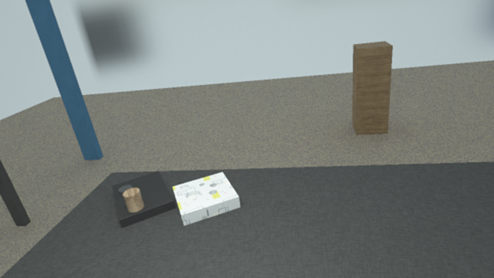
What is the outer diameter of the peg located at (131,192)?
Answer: 1.5in
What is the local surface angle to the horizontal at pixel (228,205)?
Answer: 89°
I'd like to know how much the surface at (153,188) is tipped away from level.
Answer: 0°
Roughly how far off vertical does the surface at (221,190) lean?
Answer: 90°
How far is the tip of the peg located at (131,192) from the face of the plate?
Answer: 1.8in
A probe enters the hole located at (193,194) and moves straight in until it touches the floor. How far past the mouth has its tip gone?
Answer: 0.4in
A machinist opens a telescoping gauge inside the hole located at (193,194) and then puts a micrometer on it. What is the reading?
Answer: 1.5in
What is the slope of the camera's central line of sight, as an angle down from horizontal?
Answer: 24°
